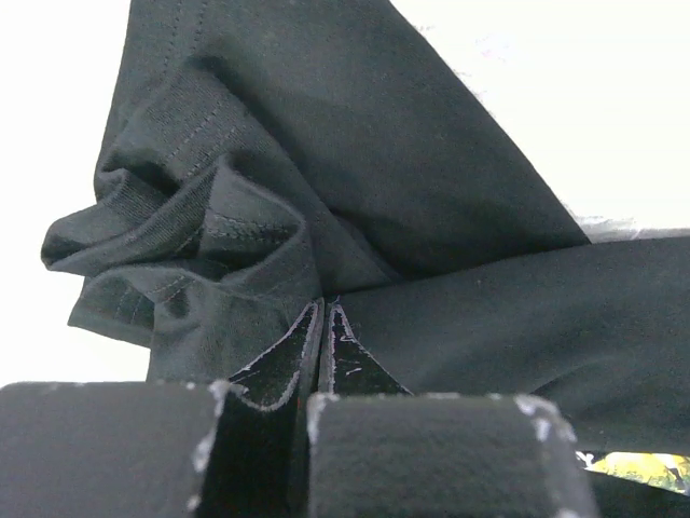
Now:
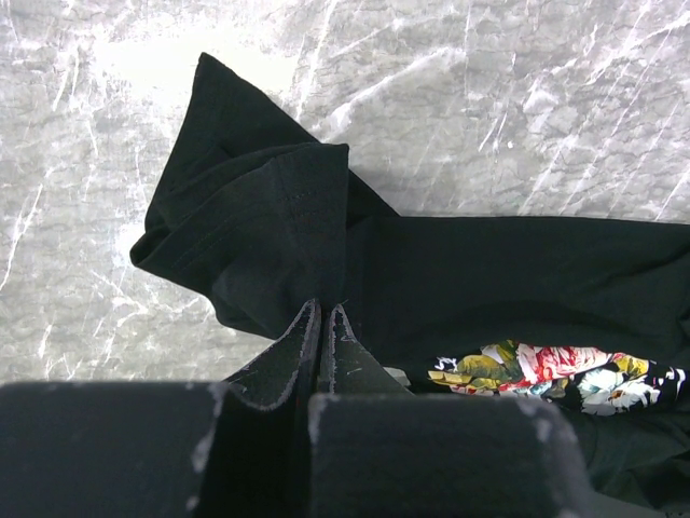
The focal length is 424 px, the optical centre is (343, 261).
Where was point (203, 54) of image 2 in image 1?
out of view
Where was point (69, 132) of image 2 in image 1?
out of view
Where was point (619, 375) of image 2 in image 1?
out of view
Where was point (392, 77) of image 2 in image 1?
out of view
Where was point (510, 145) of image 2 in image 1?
out of view
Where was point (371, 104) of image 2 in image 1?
out of view
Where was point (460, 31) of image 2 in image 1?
out of view
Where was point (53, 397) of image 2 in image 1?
on the gripper
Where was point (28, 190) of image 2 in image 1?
out of view
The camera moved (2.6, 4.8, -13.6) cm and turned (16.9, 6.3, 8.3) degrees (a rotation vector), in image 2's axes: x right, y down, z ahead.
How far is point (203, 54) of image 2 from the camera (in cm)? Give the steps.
Match in image 1: out of view, so can't triangulate
Depth by eye ≈ 25.8 cm
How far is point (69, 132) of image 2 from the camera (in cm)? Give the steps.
Match in image 1: out of view, so can't triangulate
Depth by eye ≈ 26.2 cm
